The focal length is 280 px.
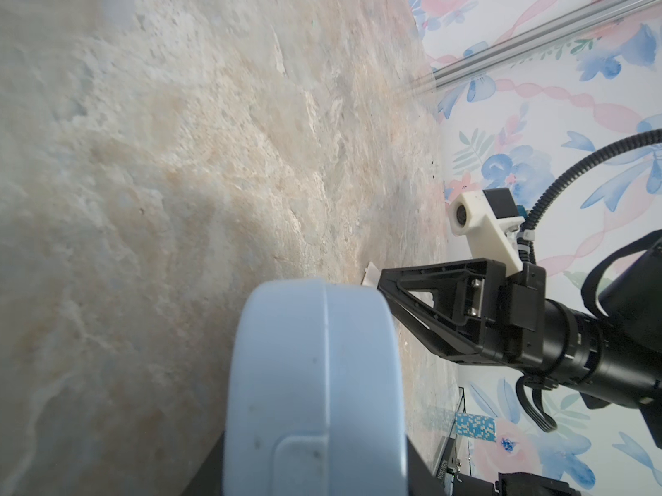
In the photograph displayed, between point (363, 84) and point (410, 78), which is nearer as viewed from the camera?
point (363, 84)

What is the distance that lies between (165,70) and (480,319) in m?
0.220

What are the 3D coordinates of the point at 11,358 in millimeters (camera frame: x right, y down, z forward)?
(-78, 25, 62)

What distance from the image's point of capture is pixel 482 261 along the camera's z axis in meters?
0.211

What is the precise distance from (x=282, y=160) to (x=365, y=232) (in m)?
0.118

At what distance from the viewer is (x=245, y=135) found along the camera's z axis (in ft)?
0.446

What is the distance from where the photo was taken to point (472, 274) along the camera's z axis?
0.211 m

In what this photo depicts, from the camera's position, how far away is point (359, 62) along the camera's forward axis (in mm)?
279

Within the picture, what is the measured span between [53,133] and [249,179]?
7.3cm

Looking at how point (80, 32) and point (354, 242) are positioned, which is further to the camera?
point (354, 242)

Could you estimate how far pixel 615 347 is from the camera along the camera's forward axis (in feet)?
0.676

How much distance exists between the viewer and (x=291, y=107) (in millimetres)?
172

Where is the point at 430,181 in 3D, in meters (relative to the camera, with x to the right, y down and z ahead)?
(0.190, -0.119, 0.548)

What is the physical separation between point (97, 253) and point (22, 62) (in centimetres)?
5.0

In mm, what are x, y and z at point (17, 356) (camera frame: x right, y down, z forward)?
(-77, 25, 63)

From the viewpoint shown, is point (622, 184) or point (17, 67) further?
point (622, 184)

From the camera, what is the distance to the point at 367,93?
0.289 meters

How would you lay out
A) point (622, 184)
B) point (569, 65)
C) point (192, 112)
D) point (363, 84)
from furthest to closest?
point (569, 65) > point (622, 184) > point (363, 84) > point (192, 112)

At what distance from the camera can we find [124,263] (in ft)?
0.279

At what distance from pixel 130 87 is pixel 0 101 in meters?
0.035

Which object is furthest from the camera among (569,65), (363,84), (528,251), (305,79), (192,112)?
(569,65)

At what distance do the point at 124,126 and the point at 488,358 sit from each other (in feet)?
0.762

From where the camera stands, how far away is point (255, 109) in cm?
14.4
